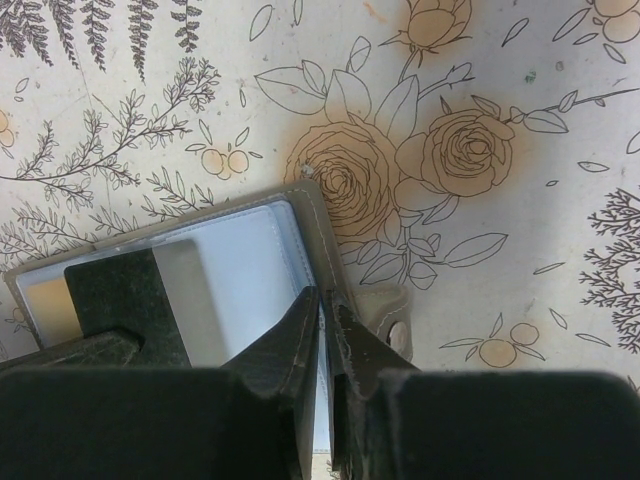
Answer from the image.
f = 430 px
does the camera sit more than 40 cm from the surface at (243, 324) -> no
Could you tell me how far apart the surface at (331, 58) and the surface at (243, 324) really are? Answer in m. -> Straight line: 0.098 m.
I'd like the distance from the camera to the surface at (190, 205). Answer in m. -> I'd say 0.166 m.
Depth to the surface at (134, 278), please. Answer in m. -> Estimated at 0.171 m.
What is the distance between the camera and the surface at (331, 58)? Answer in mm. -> It's about 136 mm away.
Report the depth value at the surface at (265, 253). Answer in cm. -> It's 15.4 cm away.
